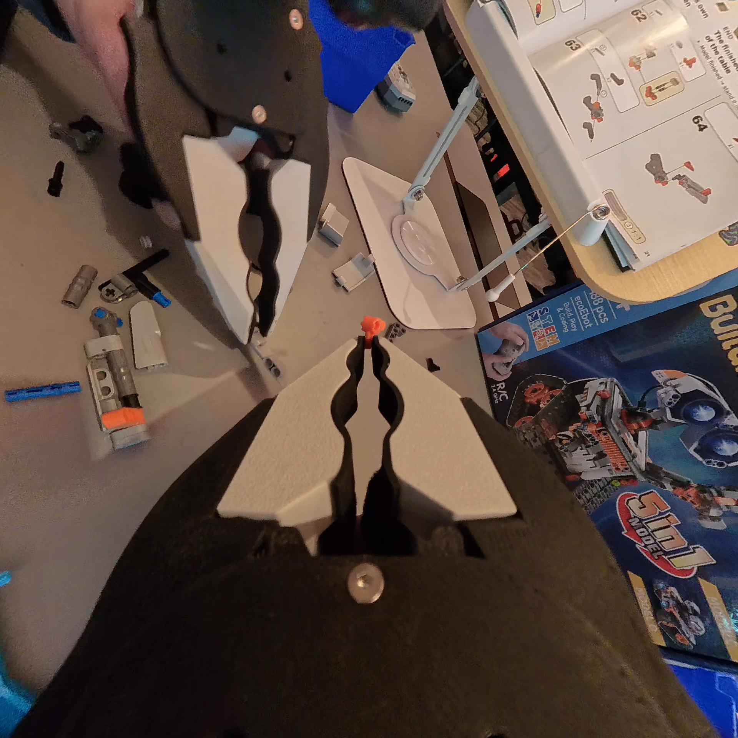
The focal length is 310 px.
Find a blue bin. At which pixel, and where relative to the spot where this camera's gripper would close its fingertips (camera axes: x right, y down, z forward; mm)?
[355,60], offset (-15, -330, 193)

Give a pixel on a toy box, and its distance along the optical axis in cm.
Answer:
(619, 439), 27.5 cm

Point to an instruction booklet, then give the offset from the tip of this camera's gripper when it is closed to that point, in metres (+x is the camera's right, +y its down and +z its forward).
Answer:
(639,120), offset (0.201, -0.171, 0.078)

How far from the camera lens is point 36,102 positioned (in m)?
0.184

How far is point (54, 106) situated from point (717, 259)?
464 mm

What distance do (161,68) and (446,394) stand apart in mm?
156

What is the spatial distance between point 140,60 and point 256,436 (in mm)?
139

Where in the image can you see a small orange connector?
(372, 325)

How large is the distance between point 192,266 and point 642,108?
1.139 feet

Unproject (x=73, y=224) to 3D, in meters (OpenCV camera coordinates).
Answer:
(-0.167, -0.082, 0.175)

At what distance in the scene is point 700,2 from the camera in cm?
23.8

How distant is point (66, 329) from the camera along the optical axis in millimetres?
157

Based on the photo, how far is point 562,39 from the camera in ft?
0.781

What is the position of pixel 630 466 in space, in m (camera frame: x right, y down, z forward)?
(0.224, 0.084, 0.265)

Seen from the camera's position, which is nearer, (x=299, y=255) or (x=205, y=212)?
(x=205, y=212)

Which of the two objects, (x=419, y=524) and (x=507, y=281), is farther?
(x=507, y=281)

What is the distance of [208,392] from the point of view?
18.8cm

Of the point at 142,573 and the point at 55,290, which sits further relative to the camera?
the point at 55,290

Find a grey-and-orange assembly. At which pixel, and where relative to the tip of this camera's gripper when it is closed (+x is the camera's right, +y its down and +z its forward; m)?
(115, 395), offset (-0.128, 0.028, 0.003)

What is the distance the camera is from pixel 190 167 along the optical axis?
0.131 metres

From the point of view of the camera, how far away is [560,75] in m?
0.230

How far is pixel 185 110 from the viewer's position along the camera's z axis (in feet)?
0.404

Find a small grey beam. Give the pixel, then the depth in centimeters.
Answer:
[272, 365], 21.3 centimeters
